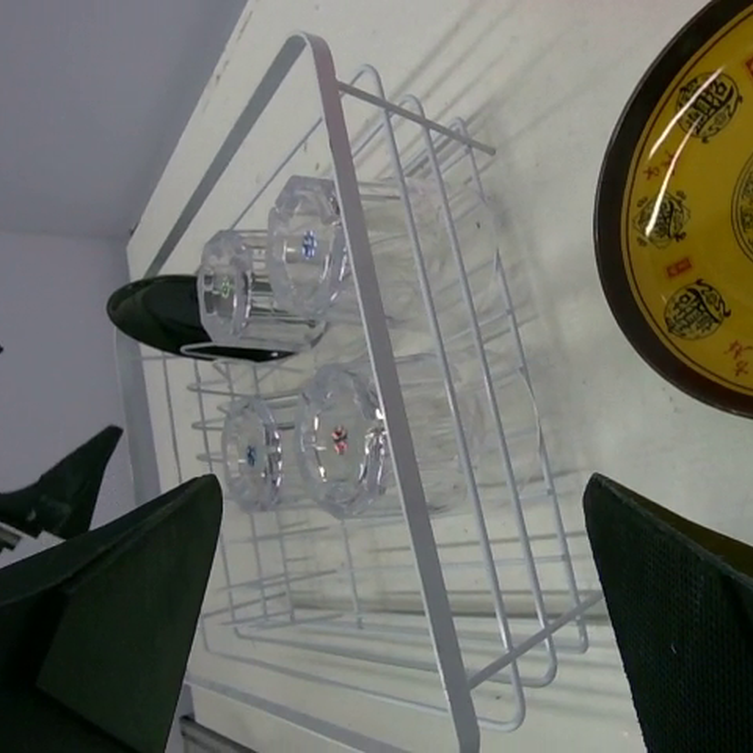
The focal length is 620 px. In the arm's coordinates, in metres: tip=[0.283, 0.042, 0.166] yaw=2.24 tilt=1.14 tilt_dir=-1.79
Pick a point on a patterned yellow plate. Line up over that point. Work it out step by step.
Patterned yellow plate: at (745, 212)
Spot straight below the gripper: (727, 408)
Gap right in the picture ≈ 0.009 m
Gap up in the picture ≈ 0.072 m
Picture right, in the arm's axes = (cos(yaw), sin(yaw)) = (cos(2.24), sin(2.24)) = (-0.620, 0.784)
Picture up, in the arm's axes = (-sin(yaw), cos(yaw)) = (-0.784, -0.620)
Move = gap right × picture right + gap up × picture up = 0.009 × (-0.620, 0.784) + 0.072 × (-0.784, -0.620) = (-0.062, -0.038) m
Target = tip + move = (0.283, 0.042) + (-0.062, -0.038) = (0.221, 0.004) m
Distance to move = √((-0.062)² + (-0.038)²) = 0.073 m
Lined up before moving (within 0.02 m)? 0.073 ≥ 0.02, so no
